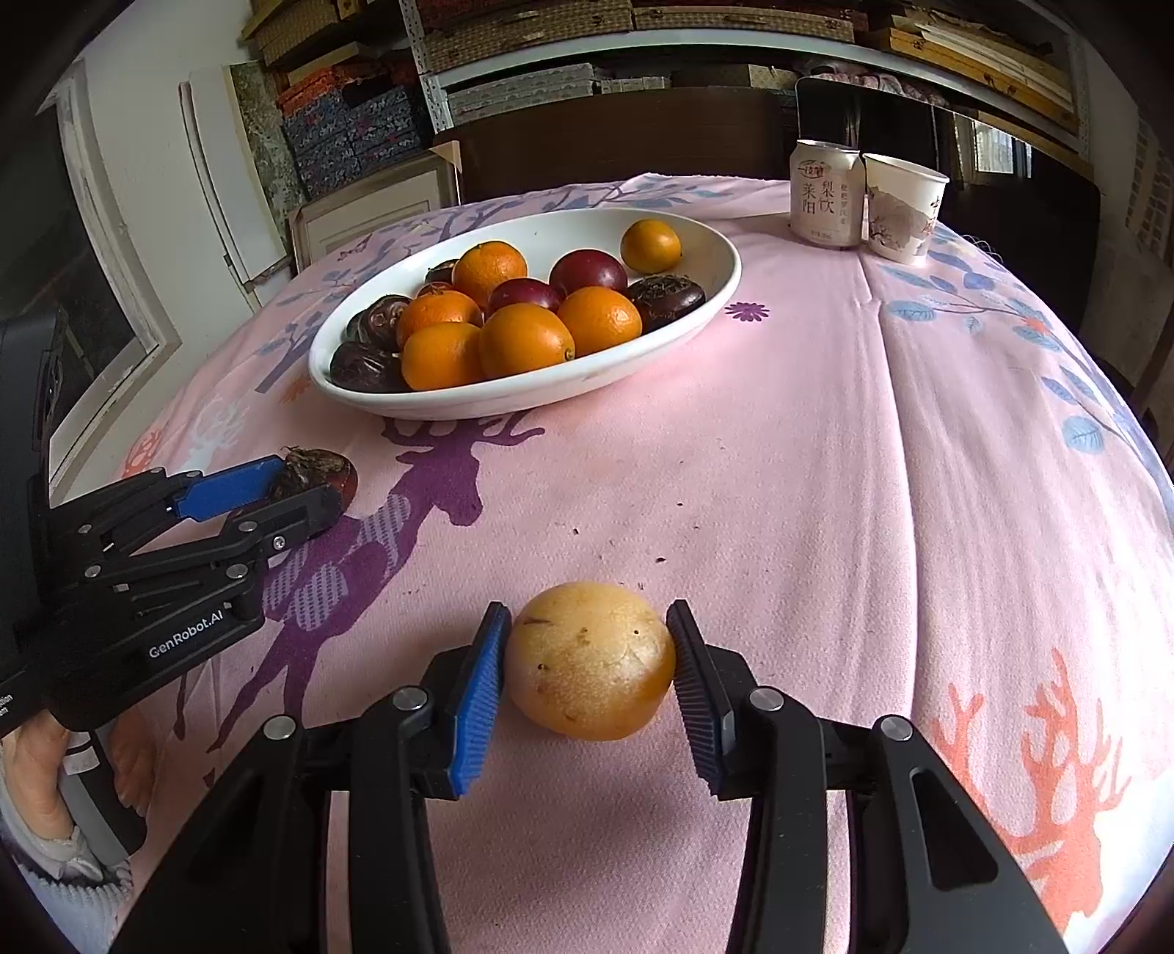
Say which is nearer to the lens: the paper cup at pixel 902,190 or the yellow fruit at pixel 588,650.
the yellow fruit
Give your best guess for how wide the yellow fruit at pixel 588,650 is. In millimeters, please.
around 39 mm
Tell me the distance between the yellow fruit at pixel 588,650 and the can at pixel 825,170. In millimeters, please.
around 368 mm
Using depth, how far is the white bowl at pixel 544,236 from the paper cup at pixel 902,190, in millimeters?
around 289 mm
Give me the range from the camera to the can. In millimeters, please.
around 241 mm
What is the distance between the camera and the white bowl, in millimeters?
around 320 mm
